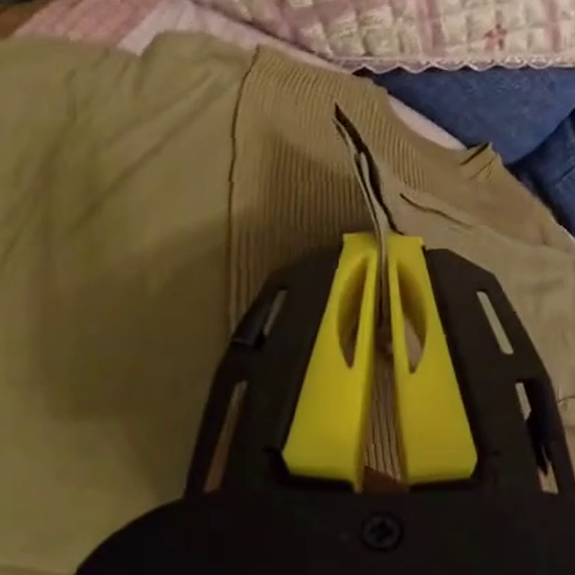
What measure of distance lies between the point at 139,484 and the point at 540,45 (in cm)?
93.9

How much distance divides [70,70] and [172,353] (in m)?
0.396

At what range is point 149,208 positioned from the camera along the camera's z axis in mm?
416

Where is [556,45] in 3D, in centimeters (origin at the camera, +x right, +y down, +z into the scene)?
(53.3, -50.0, 54.9)

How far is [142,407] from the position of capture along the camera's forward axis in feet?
1.106

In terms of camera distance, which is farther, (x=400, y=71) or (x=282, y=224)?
(x=400, y=71)

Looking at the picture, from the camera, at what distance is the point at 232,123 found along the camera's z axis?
1.657 feet

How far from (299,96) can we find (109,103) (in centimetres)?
29.8

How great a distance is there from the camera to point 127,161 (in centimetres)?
42.3

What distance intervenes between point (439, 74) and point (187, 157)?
20.91 inches

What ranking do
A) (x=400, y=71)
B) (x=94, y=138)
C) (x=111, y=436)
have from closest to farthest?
(x=111, y=436) → (x=94, y=138) → (x=400, y=71)

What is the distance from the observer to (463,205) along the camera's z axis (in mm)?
693

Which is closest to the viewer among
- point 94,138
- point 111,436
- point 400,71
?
point 111,436

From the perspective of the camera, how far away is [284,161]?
51.8cm

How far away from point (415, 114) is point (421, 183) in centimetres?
20.9

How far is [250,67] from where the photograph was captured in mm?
552

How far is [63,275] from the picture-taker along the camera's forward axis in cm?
35.3

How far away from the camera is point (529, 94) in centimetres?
66.2

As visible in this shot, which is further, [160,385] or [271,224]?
[271,224]

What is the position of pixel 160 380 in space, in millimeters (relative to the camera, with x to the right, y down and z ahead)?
(-120, 86, 353)

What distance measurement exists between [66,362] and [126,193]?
0.189m

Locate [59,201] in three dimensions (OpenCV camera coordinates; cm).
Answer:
(-24.8, -8.1, 37.6)

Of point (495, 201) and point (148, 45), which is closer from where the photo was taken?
point (148, 45)
